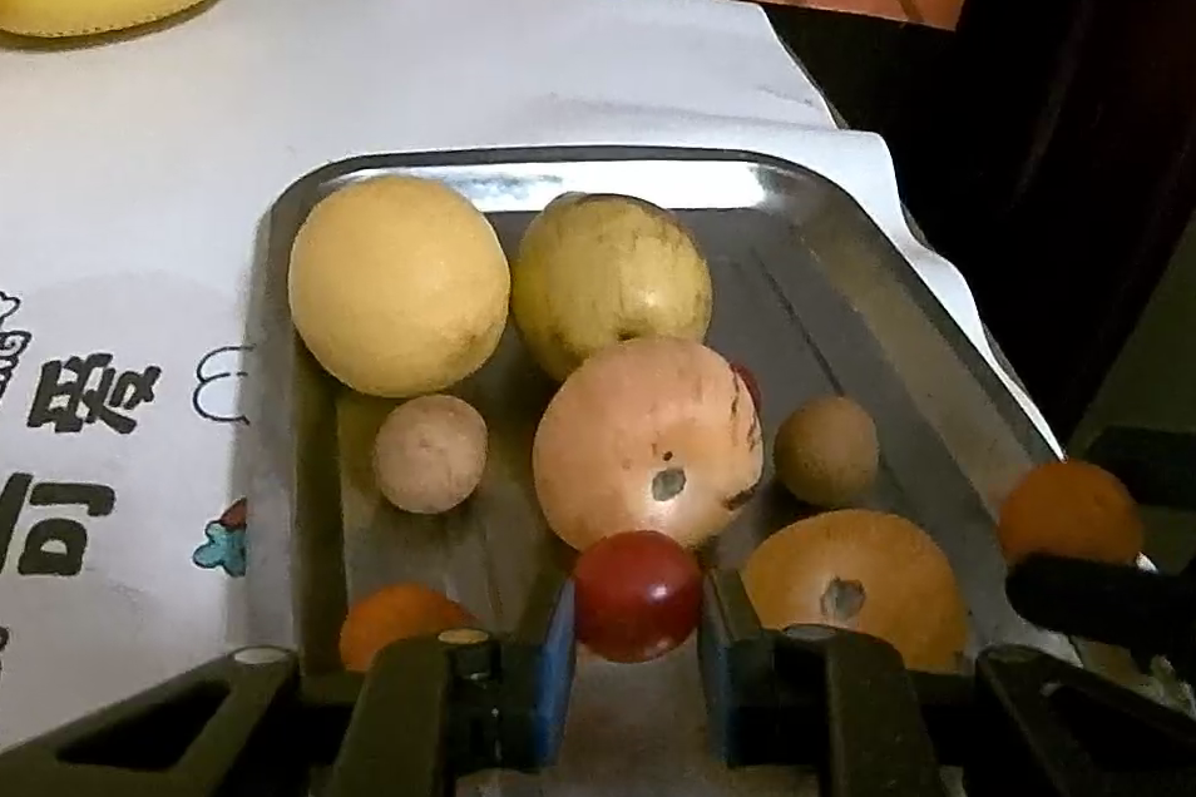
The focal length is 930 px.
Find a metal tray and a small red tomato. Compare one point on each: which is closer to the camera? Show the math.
Metal tray: at (825, 307), depth ≈ 29.9 cm
Small red tomato: at (637, 584), depth ≈ 14.6 cm
Depths: 14.6 < 29.9
Answer: small red tomato
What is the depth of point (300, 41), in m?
0.41
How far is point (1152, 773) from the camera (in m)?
0.06
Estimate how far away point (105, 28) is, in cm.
37.5
